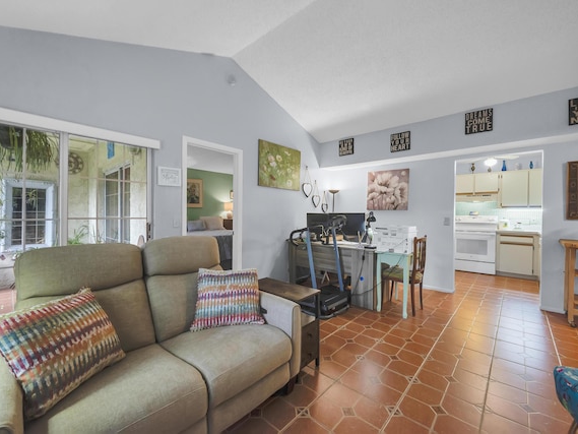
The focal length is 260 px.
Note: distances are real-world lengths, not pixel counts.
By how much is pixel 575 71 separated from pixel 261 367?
13.2ft

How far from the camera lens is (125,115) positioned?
7.94 ft

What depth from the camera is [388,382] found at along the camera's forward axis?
1.96 m

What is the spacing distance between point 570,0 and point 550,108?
1.22m

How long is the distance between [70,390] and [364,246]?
3160 mm

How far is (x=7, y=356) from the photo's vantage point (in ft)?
3.11

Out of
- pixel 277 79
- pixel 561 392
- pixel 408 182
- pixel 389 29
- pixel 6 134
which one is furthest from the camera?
pixel 408 182

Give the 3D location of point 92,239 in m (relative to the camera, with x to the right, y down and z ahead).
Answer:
(-1.84, 0.21, 2.34)

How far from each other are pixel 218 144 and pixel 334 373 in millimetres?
2723

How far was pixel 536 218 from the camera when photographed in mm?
5434

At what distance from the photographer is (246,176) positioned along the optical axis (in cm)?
358

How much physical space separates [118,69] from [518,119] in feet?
14.4

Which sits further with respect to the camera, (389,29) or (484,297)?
(484,297)

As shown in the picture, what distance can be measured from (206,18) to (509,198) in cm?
600

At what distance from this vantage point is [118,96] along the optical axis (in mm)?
2372

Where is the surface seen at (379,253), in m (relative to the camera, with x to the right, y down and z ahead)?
(1.11, 0.46, 3.32)

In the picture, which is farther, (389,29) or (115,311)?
(389,29)

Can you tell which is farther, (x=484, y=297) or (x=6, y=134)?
(x=484, y=297)

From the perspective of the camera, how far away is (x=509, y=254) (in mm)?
5181

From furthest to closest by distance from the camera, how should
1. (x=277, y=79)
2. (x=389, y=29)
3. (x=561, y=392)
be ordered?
(x=277, y=79) → (x=389, y=29) → (x=561, y=392)

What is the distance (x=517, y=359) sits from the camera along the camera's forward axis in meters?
2.33

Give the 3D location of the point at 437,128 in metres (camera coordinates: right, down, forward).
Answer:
(2.06, -1.24, 3.78)

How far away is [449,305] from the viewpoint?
3.59 metres
